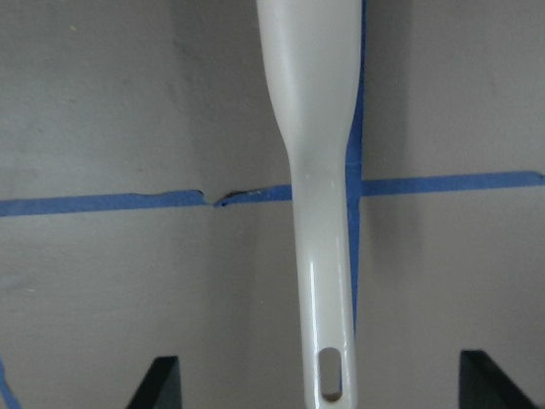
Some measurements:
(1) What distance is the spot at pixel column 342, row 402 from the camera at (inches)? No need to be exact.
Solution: 8
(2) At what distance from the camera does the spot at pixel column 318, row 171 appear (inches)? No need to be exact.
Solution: 8
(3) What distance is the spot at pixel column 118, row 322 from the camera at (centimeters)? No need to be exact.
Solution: 30
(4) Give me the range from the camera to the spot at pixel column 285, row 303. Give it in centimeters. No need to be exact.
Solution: 29
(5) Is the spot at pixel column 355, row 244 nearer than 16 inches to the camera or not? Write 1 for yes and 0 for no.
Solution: 1
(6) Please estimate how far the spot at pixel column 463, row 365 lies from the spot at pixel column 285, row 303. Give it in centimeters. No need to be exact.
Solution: 16
